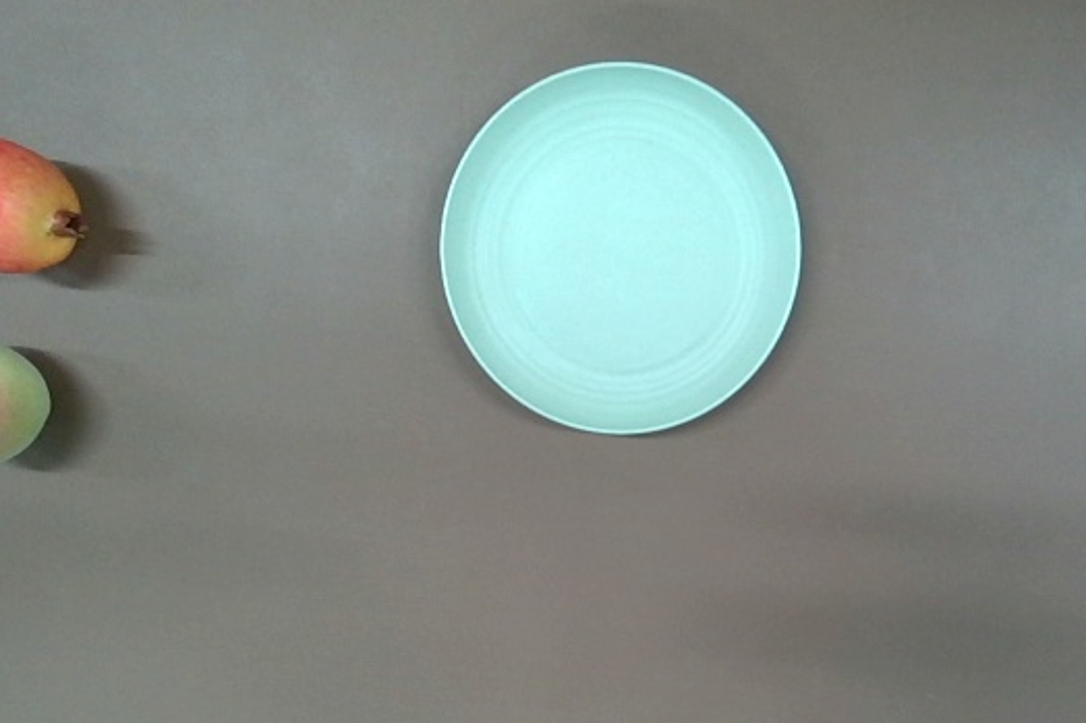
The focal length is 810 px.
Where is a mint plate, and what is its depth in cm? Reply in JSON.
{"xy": [618, 243], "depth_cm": 51.9}
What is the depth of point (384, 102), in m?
0.51
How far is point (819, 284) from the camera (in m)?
0.53
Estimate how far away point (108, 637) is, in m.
0.59
